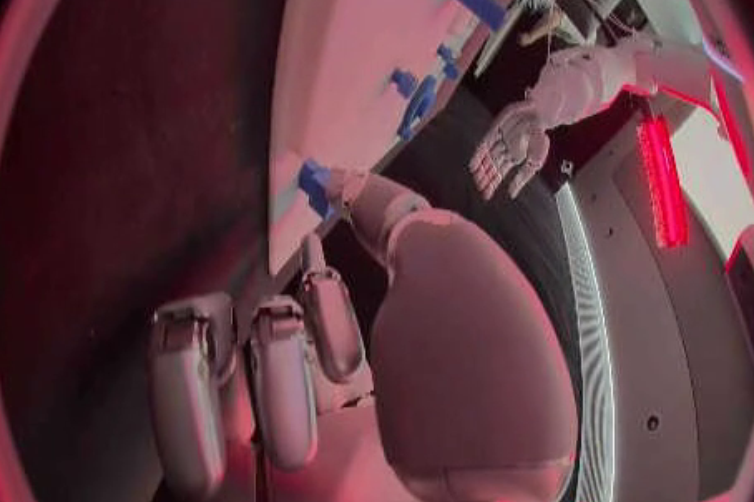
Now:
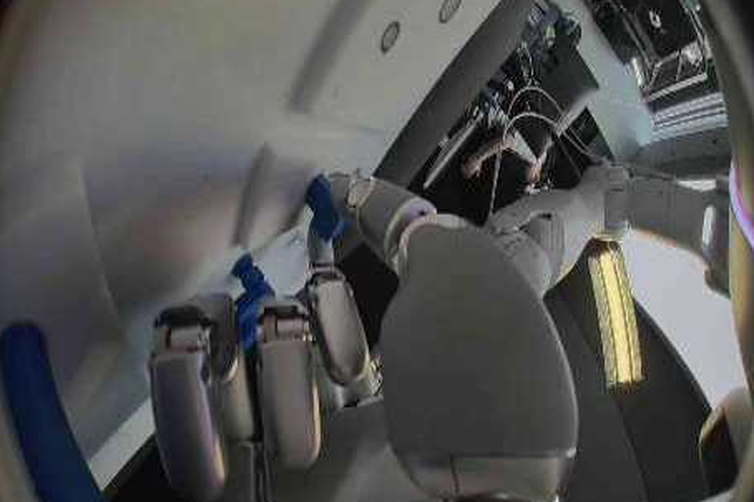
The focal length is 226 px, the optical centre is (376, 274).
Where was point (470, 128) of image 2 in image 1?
[517, 11]
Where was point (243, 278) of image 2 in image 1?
[444, 52]
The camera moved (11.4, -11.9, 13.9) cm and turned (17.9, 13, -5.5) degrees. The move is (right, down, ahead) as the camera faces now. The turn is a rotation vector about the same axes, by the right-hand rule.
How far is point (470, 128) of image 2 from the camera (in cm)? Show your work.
Same point in image 1: (517, 11)
Lens distortion: too large to triangulate
Estimated depth ≈ 127.1 cm
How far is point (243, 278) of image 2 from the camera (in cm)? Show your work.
Same point in image 1: (444, 52)
Lens distortion: too large to triangulate
Estimated depth ≈ 11.7 cm
